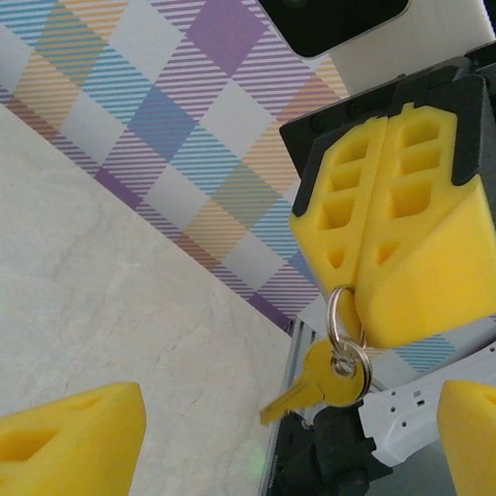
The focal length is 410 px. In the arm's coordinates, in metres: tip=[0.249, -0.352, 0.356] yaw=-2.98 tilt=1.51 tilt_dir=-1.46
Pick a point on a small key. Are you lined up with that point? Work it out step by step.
Small key: at (336, 386)
Spot straight below the gripper: (291, 402)
Offset right in the picture ≈ 0.001 m
Offset up in the picture ≈ -0.004 m
Picture right, in the arm's axes = (cos(yaw), sin(yaw)) = (cos(-2.98), sin(-2.98)) = (-0.987, -0.161)
Picture up, in the arm's axes = (-sin(yaw), cos(yaw)) = (0.161, -0.987)
Move = offset right × picture right + offset up × picture up = 0.001 × (-0.987, -0.161) + (-0.004) × (0.161, -0.987) = (-0.002, 0.004) m
Goal = tip + move = (0.249, -0.352) + (-0.002, 0.004) = (0.247, -0.348) m
Length of the move = √((-0.002)² + 0.004²) = 0.004 m
Lined up (within 0.02 m)? 0.004 < 0.02, so yes
